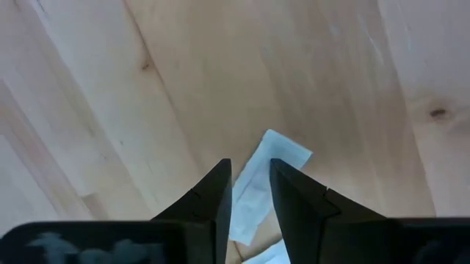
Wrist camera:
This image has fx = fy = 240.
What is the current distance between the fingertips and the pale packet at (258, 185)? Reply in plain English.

The pale packet at (258, 185) is located 8mm from the end effector's fingertips.

